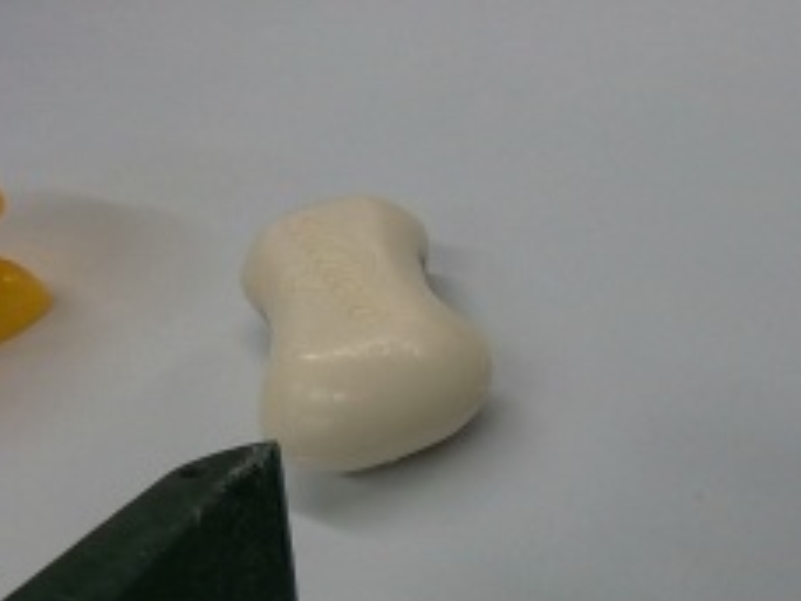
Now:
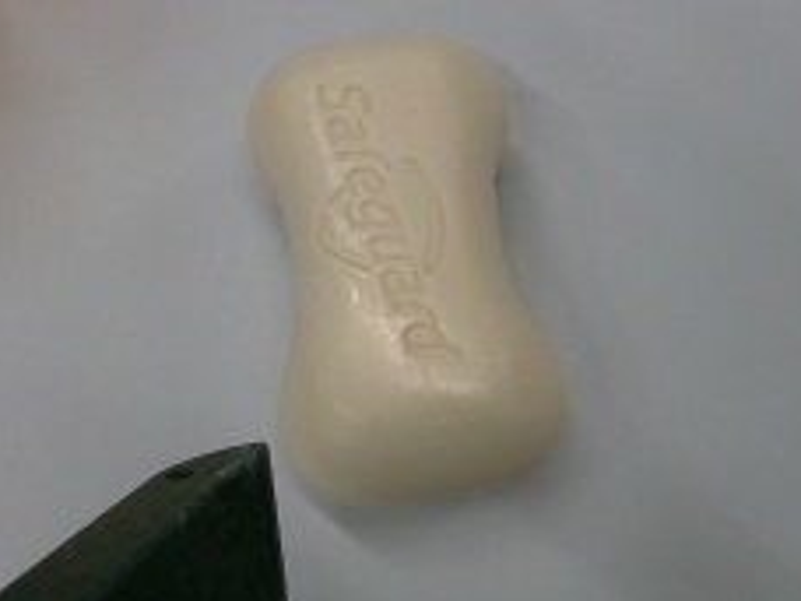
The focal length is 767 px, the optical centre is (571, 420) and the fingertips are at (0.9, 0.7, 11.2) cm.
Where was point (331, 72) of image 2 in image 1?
[294, 216]
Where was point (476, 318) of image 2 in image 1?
[403, 302]
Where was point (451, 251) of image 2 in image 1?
[384, 274]
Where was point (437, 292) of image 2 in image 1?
[374, 293]
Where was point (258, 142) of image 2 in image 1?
[247, 276]
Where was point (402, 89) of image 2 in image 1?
[344, 212]
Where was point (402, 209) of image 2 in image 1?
[346, 260]
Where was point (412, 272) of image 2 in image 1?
[355, 287]
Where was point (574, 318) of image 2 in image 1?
[505, 351]
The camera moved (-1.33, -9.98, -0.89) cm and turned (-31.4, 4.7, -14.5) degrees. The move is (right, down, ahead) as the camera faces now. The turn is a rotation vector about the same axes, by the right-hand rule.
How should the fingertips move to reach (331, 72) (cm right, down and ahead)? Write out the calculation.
Match in image 1: (294, 216)
Lens distortion: small
With the camera's turn undone = (294, 216) rotated by (31.4, -4.7, 14.5) degrees = (237, -528)
Parallax in y = -528 − 72 = -600 px
Pixels from centre = -528 − 420 = -948 px
Depth = (focal length × move down − pixels from centre × move ahead) ÷ parallax = (767 × (-9.98) − (-948) × (-0.89)) ÷ (-600) = (-7654.66 − 843.72) ÷ (-600) = -8498.38 ÷ (-600) = 14.2 cm
Right of the camera = (x − centre x) × depth ÷ focal length = (331 − 571) × 14.2 ÷ 767 = -4.4 cm
Down from the camera = (y − centre y) × depth ÷ focal length = (72 − 420) × 14.2 ÷ 767 = -6.4 cm
From the fingertips = (right, down, depth) − fingertips = (-4.4, -6.4, 14.2) − (0.9, 0.7, 11.2) = (-5.3, -7.1, 3.0) cm
Between the fingers? no
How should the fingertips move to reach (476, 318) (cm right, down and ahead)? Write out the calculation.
Match in image 1: (403, 302)
Lens distortion: small
With the camera's turn undone = (403, 302) rotated by (31.4, -4.7, 14.5) degrees = (383, -302)
Parallax in y = -302 − 318 = -620 px
Pixels from centre = -302 − 420 = -722 px
Depth = (focal length × move down − pixels from centre × move ahead) ÷ parallax = (767 × (-9.98) − (-722) × (-0.89)) ÷ (-620) = (-7654.66 − 642.58) ÷ (-620) = -8297.24 ÷ (-620) = 13.4 cm
Right of the camera = (x − centre x) × depth ÷ focal length = (476 − 571) × 13.4 ÷ 767 = -1.7 cm
Down from the camera = (y − centre y) × depth ÷ focal length = (318 − 420) × 13.4 ÷ 767 = -1.8 cm
From the fingertips = (right, down, depth) − fingertips = (-1.7, -1.8, 13.4) − (0.9, 0.7, 11.2) = (-2.6, -2.5, 2.2) cm
Between the fingers? no
